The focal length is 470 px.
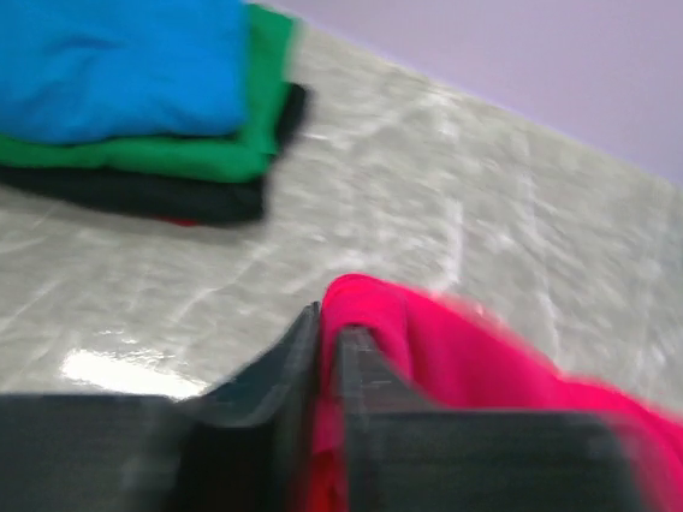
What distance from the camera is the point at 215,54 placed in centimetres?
37.1

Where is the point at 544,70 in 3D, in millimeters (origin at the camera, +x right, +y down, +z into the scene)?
(243, -222, 558)

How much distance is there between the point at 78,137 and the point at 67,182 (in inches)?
1.93

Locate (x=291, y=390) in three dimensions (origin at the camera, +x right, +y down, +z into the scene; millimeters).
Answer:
(-9, 24, 83)

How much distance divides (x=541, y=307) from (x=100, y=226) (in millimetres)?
440

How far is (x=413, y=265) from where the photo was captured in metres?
0.476

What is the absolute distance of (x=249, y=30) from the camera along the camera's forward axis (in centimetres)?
42.4

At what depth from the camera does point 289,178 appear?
1.564 feet

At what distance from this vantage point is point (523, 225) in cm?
53.9

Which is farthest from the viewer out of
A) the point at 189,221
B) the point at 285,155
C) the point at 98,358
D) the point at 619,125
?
the point at 619,125

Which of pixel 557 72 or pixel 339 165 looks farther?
pixel 557 72

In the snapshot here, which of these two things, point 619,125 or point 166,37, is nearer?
point 166,37

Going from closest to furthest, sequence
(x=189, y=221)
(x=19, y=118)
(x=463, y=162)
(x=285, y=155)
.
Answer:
(x=19, y=118) → (x=189, y=221) → (x=285, y=155) → (x=463, y=162)

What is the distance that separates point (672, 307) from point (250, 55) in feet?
1.814

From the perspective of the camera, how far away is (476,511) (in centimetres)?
2.9

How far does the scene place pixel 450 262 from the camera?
490 mm

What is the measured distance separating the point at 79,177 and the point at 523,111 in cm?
52.2

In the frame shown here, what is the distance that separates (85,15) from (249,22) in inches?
5.42

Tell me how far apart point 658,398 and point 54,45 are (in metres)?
0.637

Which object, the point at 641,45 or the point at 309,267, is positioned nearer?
the point at 309,267

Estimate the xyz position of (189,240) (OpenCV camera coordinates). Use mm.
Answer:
(-135, -13, 422)

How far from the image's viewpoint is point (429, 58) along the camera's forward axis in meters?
0.581

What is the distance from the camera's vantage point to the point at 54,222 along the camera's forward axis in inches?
15.58
